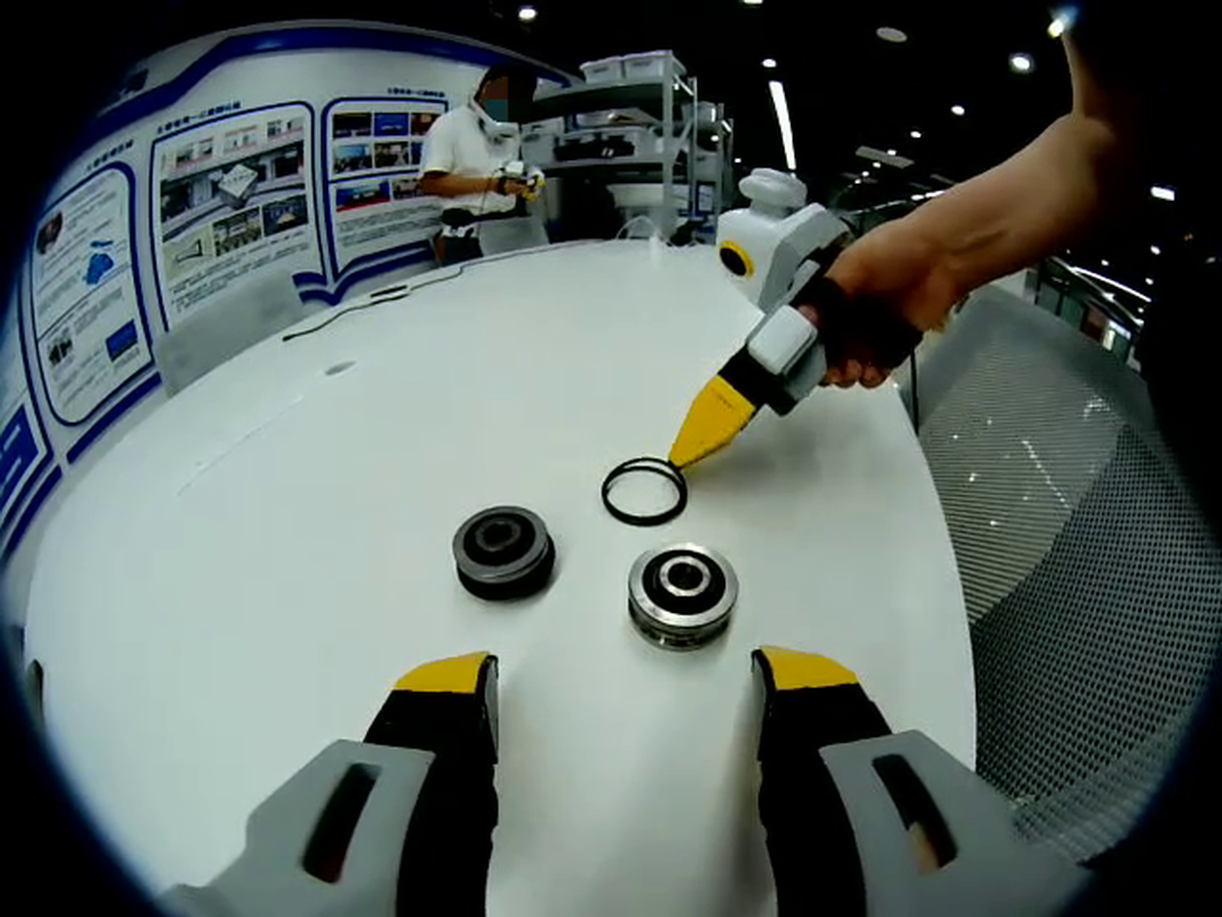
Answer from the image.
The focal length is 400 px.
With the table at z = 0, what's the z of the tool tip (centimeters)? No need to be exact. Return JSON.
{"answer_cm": 2}

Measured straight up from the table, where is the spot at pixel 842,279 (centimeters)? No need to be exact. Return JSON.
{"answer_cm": 11}

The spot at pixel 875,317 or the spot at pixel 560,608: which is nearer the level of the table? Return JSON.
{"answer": "spot at pixel 560,608"}

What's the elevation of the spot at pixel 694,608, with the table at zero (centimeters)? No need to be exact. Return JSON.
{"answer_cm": 2}

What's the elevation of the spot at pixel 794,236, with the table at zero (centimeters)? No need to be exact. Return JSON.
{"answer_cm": 13}

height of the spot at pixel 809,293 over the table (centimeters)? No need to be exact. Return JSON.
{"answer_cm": 10}

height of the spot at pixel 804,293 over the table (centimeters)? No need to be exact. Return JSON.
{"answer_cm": 10}

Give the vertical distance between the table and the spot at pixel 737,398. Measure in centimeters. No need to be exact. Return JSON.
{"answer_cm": 5}

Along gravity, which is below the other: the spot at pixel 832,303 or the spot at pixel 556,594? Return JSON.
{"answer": "spot at pixel 556,594"}

